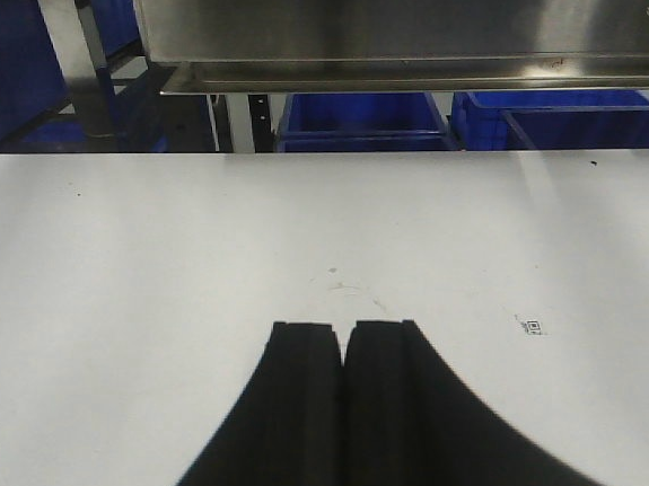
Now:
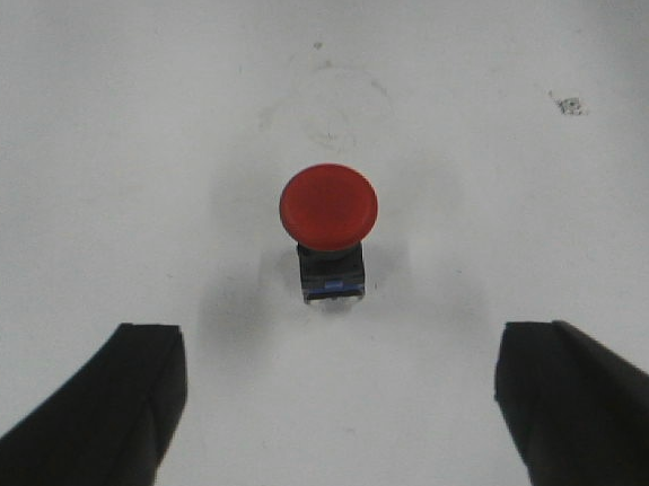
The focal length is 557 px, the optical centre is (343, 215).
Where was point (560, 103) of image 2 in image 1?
[524, 324]
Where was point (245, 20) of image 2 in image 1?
[277, 249]
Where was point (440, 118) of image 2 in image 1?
[428, 332]
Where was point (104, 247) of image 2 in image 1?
[149, 431]
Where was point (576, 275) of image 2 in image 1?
hidden
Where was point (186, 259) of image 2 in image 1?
hidden
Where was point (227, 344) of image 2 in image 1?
out of view
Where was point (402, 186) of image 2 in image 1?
hidden
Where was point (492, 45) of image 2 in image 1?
[469, 276]
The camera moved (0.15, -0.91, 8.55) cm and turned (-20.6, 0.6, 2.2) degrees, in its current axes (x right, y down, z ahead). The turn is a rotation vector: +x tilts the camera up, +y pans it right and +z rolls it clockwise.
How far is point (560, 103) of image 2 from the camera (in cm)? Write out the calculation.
Same point in image 1: (524, 324)
Lens distortion: small
Corrected for the turn = (524, 324) rotated by (20.6, -0.6, -2.2) degrees = (517, 115)
Disparity in x = 517 − 560 = -43 px
Pixels from centre = 517 − 343 = 174 px
Depth = (focal length × move right − pixels from centre × move ahead) / disparity = (557 × 0.15 − 174 × 8.55) / (-43) = (83.55 − 1487.7) / (-43) = -1404.15 / (-43) = 32.7 cm
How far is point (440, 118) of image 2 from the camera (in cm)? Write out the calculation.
Same point in image 1: (428, 332)
Lens distortion: small
Corrected for the turn = (428, 332) rotated by (20.6, -0.6, -2.2) degrees = (422, 126)
Disparity in x = 422 − 440 = -18 px
Pixels from centre = 422 − 343 = 79 px
Depth = (focal length × move right − pixels from centre × move ahead) / disparity = (557 × 0.15 − 79 × 8.55) / (-18) = (83.55 − 675.45) / (-18) = -591.9 / (-18) = 32.9 cm
